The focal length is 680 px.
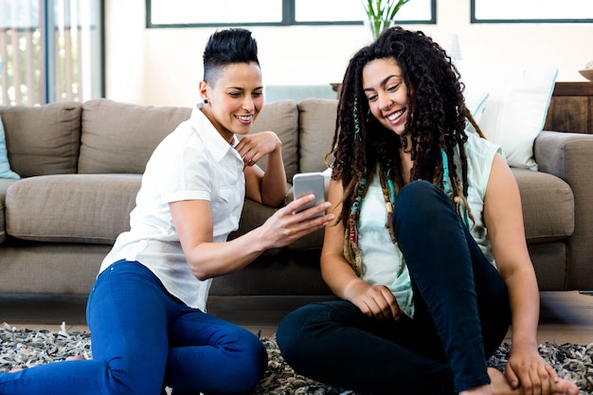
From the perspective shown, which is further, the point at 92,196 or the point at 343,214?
the point at 92,196

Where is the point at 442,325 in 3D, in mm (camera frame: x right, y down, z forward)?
(257, 224, 1198)

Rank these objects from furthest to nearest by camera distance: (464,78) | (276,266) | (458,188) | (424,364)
1. (464,78)
2. (276,266)
3. (458,188)
4. (424,364)

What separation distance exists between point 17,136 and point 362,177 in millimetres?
1727

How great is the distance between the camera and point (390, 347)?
1.30 m

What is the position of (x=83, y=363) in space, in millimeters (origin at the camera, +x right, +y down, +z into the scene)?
(-410, 319, 1315)

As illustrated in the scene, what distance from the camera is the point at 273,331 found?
2.11 m

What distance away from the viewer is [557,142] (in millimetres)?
2154

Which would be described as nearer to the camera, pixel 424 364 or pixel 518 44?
pixel 424 364

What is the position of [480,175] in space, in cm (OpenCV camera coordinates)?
(41, -5, 154)

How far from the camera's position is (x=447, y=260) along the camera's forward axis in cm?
121

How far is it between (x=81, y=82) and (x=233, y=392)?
14.1 ft

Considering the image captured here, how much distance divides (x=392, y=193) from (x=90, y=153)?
1.57m

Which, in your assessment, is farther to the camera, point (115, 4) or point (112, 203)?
point (115, 4)

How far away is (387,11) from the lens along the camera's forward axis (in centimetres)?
310

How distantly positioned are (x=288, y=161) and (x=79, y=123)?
3.01 feet

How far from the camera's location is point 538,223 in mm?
2020

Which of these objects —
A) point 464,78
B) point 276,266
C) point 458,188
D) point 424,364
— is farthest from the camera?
point 464,78

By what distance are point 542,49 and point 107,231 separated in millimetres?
4573

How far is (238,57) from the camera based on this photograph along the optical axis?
62.2 inches

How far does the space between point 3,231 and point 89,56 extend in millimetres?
3546

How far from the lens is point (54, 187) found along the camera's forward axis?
2189 millimetres

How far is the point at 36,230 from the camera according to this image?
7.04 feet
